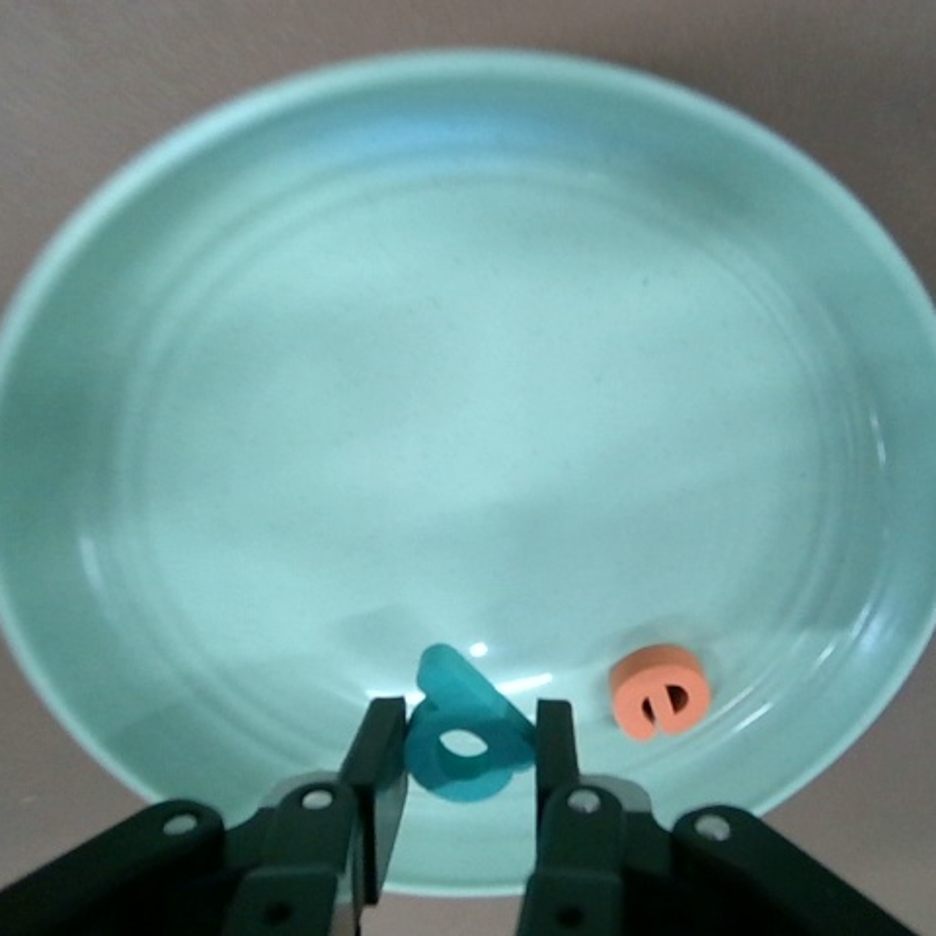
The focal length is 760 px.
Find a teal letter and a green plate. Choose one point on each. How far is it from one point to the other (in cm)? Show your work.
Teal letter: pixel (467, 730), depth ≈ 14.2 cm
Green plate: pixel (461, 293), depth ≈ 14.8 cm
Difference across the image ≈ 8.4 cm
Depth difference = 14.8 - 14.2 = 0.6 cm
Straight-line distance = √(difference across the image² + depth difference²) = √(8.4² + 0.6²) = 8.4 cm
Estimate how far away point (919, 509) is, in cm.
15.7
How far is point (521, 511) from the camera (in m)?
0.173
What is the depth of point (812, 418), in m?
0.160
